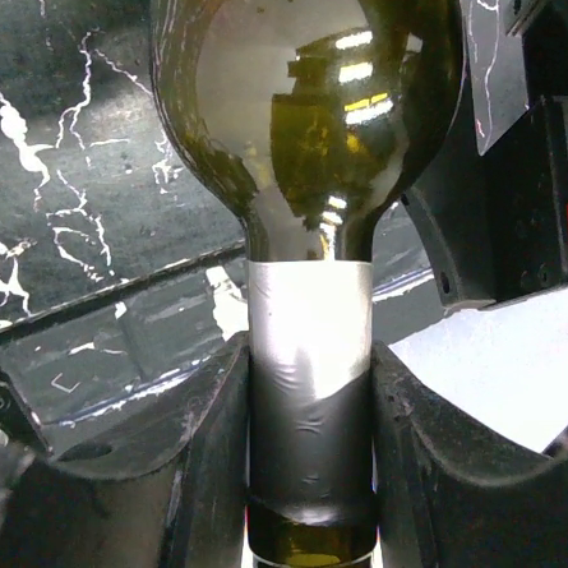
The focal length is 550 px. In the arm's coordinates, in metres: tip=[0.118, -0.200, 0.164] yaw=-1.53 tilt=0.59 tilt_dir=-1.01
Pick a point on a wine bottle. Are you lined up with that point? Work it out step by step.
Wine bottle: pixel (308, 60)
Spot straight below the gripper: (155, 150)
Gap right in the picture ≈ -0.003 m
Gap up in the picture ≈ 0.072 m
Picture right, in the arm's axes = (cos(yaw), sin(yaw)) = (cos(-1.53), sin(-1.53)) = (0.041, -0.999)
Picture up, in the arm's axes = (-sin(yaw), cos(yaw)) = (0.999, 0.041)
Move = gap right × picture right + gap up × picture up = -0.003 × (0.041, -0.999) + 0.072 × (0.999, 0.041) = (0.072, 0.006) m
Goal = tip + move = (0.118, -0.200) + (0.072, 0.006) = (0.190, -0.194) m
Length of the move = √(0.072² + 0.006²) = 0.072 m
Lined up (within 0.02 m)? 0.072 ≥ 0.02, so no
